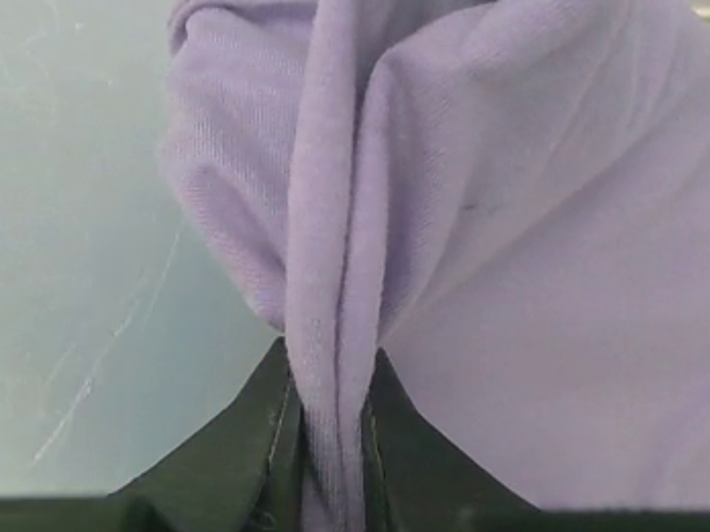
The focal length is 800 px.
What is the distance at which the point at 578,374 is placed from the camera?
0.566 ft

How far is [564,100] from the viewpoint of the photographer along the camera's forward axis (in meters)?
0.148

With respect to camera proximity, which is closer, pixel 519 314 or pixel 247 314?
pixel 519 314

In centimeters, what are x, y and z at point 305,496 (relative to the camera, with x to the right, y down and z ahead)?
(-0.7, 3.1, 10.7)

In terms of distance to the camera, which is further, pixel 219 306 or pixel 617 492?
pixel 219 306

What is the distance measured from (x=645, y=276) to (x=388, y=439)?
3.87 inches

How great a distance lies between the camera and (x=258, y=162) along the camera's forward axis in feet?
0.455

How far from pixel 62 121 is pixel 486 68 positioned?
0.298 metres

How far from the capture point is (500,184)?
0.490 ft

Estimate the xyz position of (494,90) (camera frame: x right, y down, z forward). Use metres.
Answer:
(0.024, -0.031, 0.141)

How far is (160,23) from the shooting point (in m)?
0.417

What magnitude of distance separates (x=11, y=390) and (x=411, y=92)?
1.050 feet

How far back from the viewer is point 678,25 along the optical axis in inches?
6.22

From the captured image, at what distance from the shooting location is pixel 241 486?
0.081 meters

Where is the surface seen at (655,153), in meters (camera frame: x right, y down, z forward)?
(0.062, -0.023, 0.166)

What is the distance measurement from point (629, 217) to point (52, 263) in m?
0.306

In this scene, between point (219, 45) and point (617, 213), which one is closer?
point (219, 45)

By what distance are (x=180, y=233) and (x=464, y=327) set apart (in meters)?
0.318

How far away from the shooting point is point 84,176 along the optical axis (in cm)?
39.9

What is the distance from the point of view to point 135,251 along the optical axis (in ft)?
1.409

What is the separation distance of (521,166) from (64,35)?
29.8 centimetres

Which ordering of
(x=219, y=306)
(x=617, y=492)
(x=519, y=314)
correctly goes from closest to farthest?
(x=519, y=314), (x=617, y=492), (x=219, y=306)

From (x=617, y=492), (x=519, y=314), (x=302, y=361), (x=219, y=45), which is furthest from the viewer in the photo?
(x=617, y=492)
